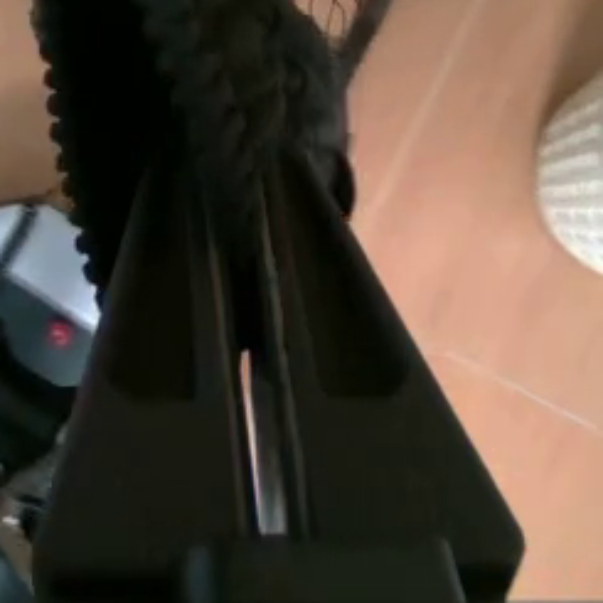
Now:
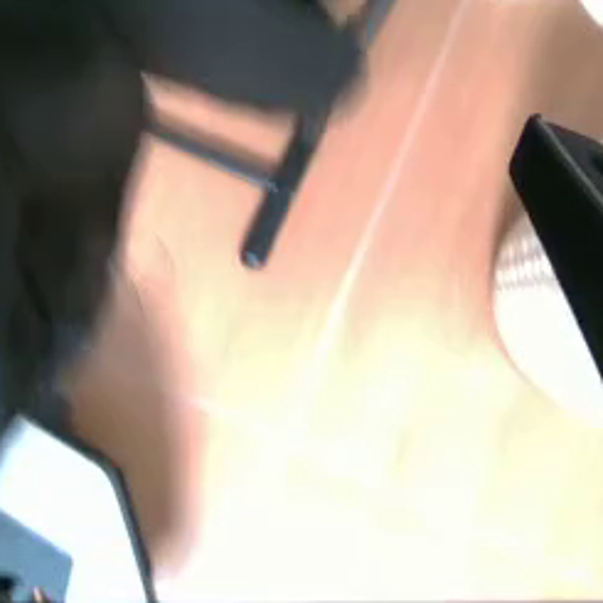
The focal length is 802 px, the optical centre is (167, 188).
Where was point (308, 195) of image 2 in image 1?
[367, 78]
